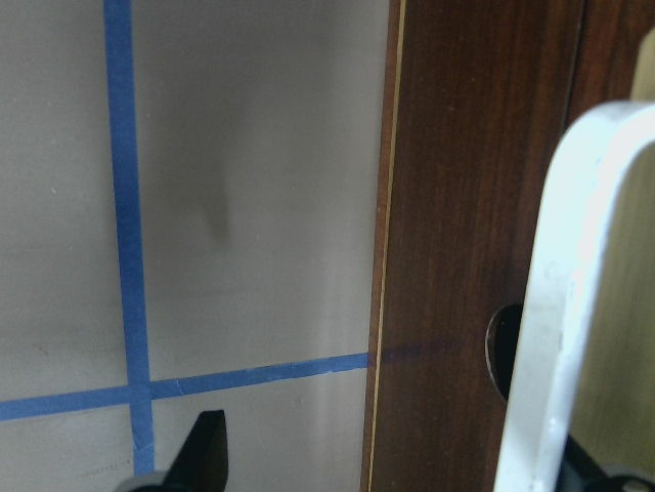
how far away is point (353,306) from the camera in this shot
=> 28.4 cm
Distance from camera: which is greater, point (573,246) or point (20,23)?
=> point (20,23)
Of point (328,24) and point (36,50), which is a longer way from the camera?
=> point (328,24)
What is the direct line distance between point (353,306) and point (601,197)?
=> 18.9 cm
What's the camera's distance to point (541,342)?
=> 12.0 cm
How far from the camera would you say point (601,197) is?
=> 10.8 cm
